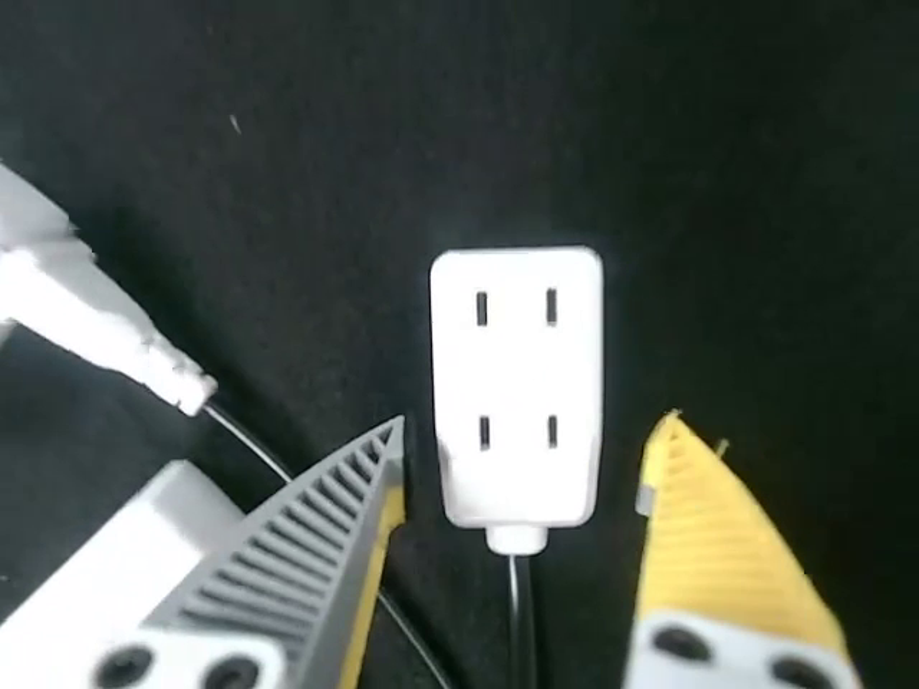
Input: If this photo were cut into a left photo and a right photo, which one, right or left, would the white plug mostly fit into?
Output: Left.
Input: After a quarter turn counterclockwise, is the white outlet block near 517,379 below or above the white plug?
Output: Above.
